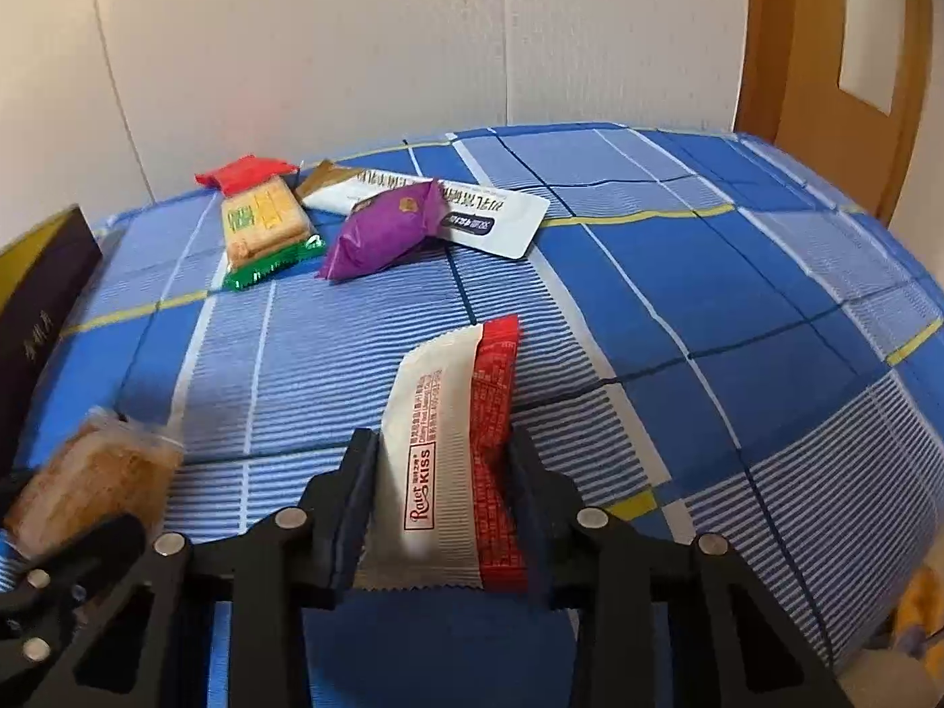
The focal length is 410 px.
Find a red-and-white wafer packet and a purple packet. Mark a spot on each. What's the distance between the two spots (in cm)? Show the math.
Red-and-white wafer packet: at (440, 518), depth ≈ 9.8 cm
Purple packet: at (387, 224), depth ≈ 18.6 cm
Gap across the image ≈ 10.0 cm
Depth gap = 18.6 − 9.8 = 8.8 cm
Distance = √(gap across the image² + depth gap²) = √(10.0² + 8.8²) = 13.3 cm
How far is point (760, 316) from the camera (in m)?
0.158
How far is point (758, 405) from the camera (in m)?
0.125
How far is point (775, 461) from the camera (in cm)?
10.7
